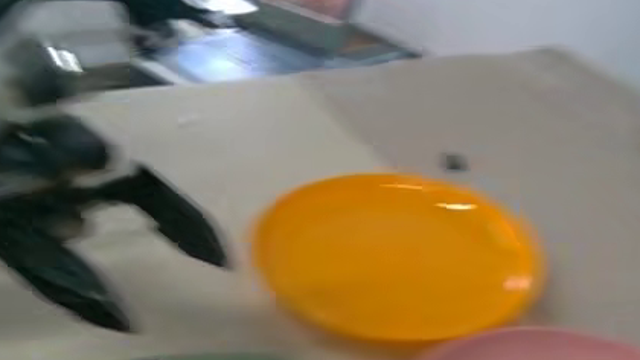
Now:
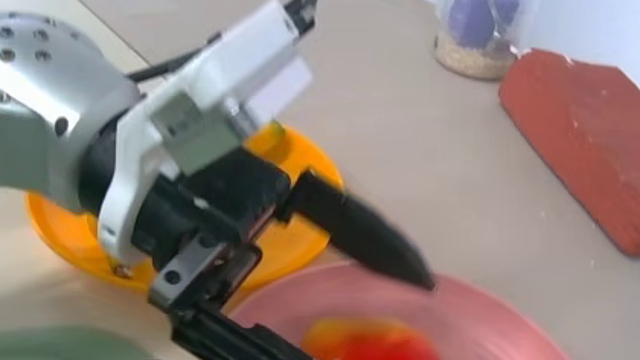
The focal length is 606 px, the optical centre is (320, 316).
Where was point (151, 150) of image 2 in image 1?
moved
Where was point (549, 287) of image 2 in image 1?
out of view
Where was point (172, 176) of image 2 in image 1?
moved
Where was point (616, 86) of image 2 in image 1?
out of view
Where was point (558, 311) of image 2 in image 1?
out of view
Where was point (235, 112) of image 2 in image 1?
moved
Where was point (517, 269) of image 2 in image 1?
out of view
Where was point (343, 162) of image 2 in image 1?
[537, 236]
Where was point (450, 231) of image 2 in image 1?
out of view
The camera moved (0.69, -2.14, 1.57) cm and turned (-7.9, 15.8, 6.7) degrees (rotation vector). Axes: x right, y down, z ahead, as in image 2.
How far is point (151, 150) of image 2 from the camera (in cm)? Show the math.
In image 1: it moved, so can't triangulate
Estimated depth ≈ 20.5 cm
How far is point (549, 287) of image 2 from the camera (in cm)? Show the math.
In image 1: out of view, so can't triangulate
Estimated depth ≈ 39.5 cm
